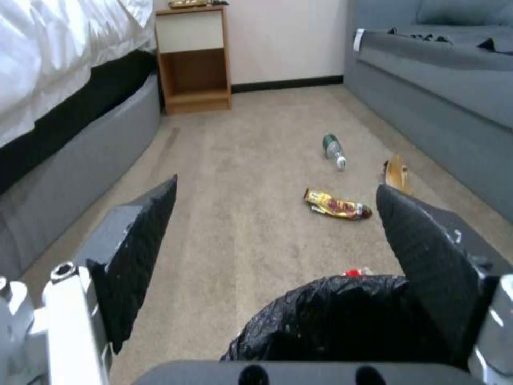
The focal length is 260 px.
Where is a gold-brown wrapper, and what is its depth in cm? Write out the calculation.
Pixel: (323, 203)
Edge pixels: (303, 197), (368, 217)
Size in the image = sqrt((368 - 303)^2 + (217 - 197)^2) = 68 px
Physical size: about 19.6 cm
Depth = focal length * physical size / size in the image = 260 * 19.6 / 68 = 74.9 cm
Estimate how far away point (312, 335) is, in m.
0.217
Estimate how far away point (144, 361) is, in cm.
49.5
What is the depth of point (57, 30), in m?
0.661
